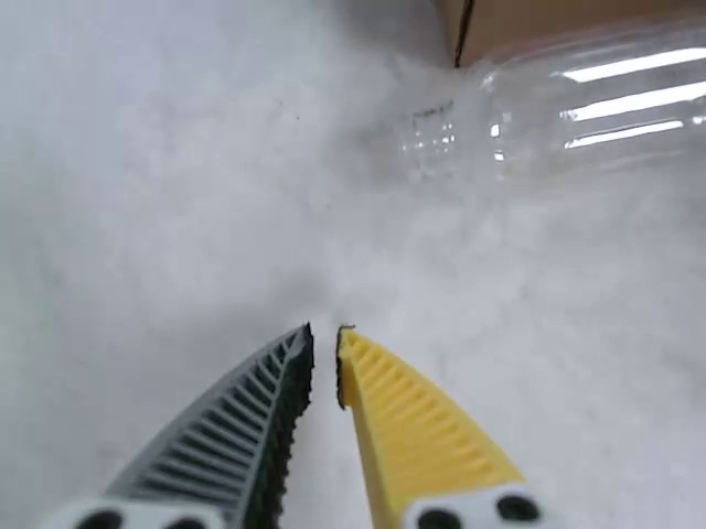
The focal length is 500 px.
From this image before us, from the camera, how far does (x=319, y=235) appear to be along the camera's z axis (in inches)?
6.00

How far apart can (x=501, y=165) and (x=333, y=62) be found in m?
0.064

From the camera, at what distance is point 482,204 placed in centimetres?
15.1

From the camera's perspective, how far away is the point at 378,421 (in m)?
0.089

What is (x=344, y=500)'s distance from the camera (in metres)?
0.137

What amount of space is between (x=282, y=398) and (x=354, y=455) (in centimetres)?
4.9

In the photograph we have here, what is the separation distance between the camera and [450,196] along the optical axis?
15.2 centimetres

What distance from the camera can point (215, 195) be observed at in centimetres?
15.7

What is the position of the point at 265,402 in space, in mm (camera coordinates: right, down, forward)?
(-18, 28, 100)

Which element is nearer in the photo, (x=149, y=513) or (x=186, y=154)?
(x=149, y=513)

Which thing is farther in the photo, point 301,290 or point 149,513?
point 301,290

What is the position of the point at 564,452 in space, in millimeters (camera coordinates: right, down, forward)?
(57, 51, 136)

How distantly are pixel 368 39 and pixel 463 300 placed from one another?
0.091m

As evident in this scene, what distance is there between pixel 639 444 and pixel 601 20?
12.0 cm

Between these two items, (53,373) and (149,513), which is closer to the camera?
(149,513)

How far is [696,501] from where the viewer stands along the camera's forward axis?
0.132m

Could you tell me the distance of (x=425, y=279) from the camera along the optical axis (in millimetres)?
148

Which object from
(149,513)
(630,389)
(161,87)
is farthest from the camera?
(161,87)

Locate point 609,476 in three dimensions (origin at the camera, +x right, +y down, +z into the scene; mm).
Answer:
(69, 57, 134)

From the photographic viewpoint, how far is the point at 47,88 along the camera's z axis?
0.169 m

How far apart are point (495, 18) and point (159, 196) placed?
0.112 meters

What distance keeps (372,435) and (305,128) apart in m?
0.105

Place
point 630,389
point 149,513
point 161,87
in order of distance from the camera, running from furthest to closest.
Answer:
point 161,87
point 630,389
point 149,513
